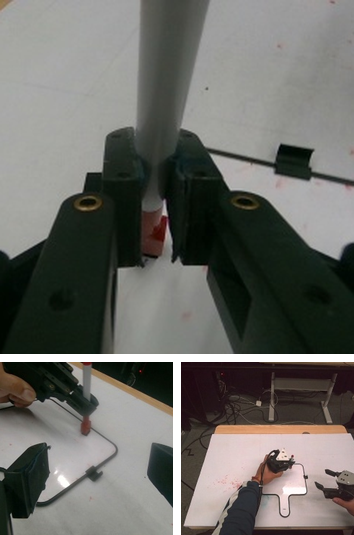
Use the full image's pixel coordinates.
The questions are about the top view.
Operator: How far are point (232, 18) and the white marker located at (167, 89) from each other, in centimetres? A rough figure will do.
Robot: roughly 23 centimetres
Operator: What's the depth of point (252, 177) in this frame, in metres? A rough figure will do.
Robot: roughly 0.17 metres
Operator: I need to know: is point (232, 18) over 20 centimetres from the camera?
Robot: yes
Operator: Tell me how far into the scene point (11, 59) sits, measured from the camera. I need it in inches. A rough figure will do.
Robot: roughly 10 inches
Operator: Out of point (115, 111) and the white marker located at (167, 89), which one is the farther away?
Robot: point (115, 111)
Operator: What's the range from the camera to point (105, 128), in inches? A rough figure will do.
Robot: roughly 8 inches
